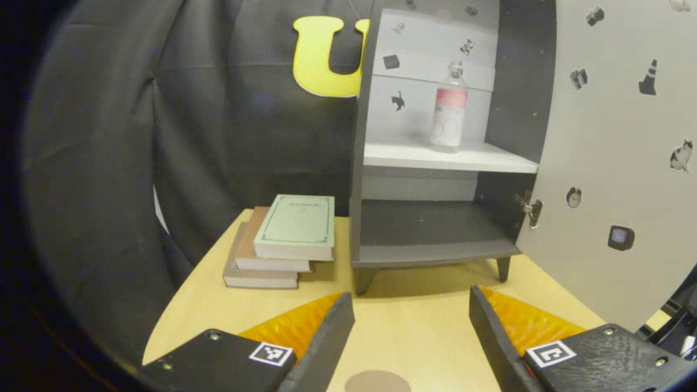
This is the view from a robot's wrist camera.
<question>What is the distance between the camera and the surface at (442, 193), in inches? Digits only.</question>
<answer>29.0</answer>
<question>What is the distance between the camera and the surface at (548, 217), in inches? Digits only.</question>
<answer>15.7</answer>
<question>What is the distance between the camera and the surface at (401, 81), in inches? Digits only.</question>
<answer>24.7</answer>
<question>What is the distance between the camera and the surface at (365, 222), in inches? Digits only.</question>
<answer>24.0</answer>
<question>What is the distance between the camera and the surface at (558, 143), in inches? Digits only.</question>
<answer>14.6</answer>
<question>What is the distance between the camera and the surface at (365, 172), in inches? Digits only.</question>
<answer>27.7</answer>
